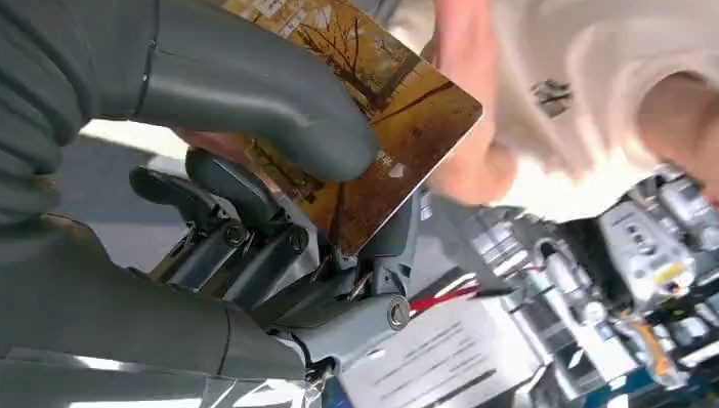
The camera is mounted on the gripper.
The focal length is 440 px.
distance from camera to pixel (x=679, y=285) - 159 cm
distance from camera to pixel (x=533, y=292) - 573 cm
distance from camera to pixel (x=679, y=280) - 159 cm
